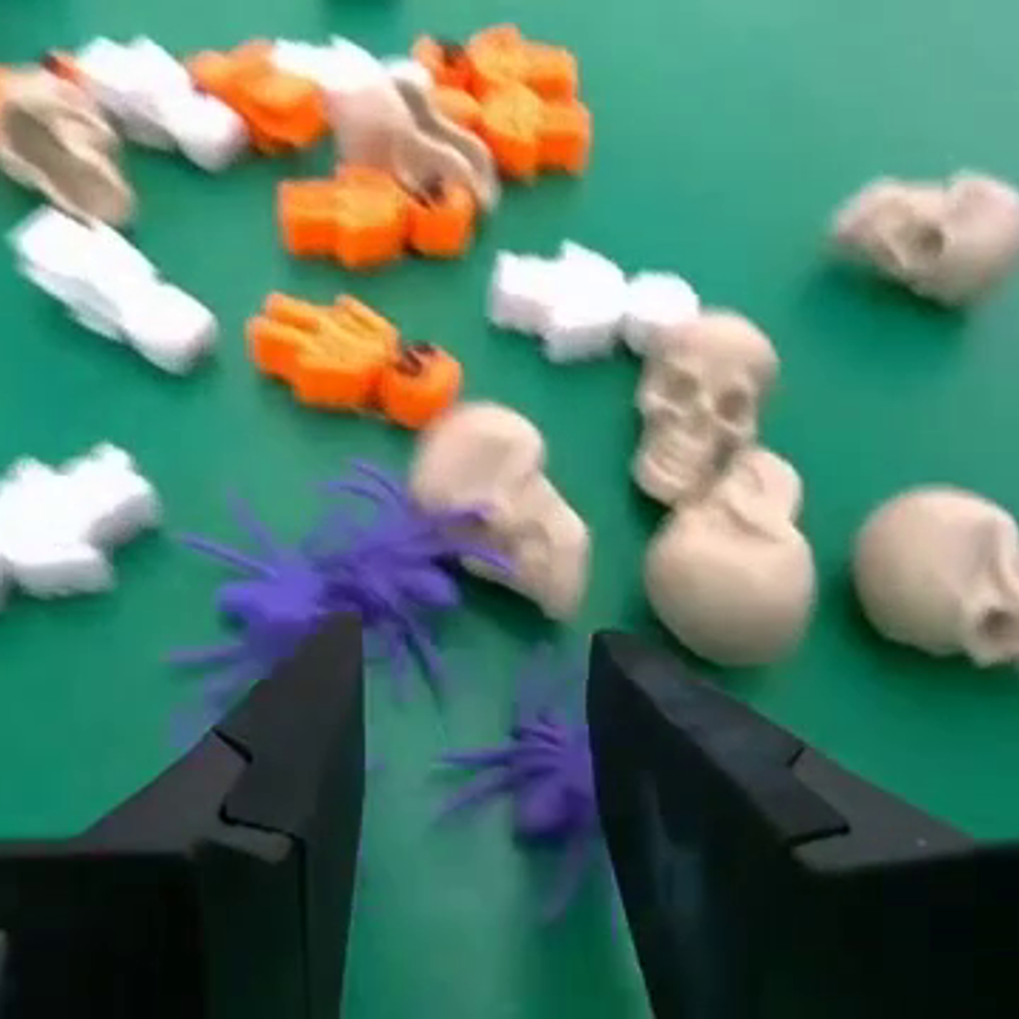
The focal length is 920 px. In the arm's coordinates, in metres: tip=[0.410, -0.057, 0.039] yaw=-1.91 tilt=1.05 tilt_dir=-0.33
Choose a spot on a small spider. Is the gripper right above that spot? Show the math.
Small spider: at (533, 771)
Going straight down, the gripper lands at: (470, 753)
Error right in the picture: about 0.008 m
Error up in the picture: about -0.002 m
Picture right, in the arm's axes = (cos(yaw), sin(yaw)) = (cos(-1.91), sin(-1.91)) = (-0.333, -0.943)
Picture up, in the arm's axes = (-sin(yaw), cos(yaw)) = (0.943, -0.333)
Move = error right * picture right + error up * picture up = 0.008 * (-0.333, -0.943) + (-0.002) * (0.943, -0.333) = (-0.005, -0.007) m
New position = tip + move = (0.410, -0.057) + (-0.005, -0.007) = (0.405, -0.064) m
Length of the move = sqrt((-0.005)^2 + (-0.007)^2) = 0.009 m
Lined up (within 0.02 m)? 0.009 < 0.02, so yes
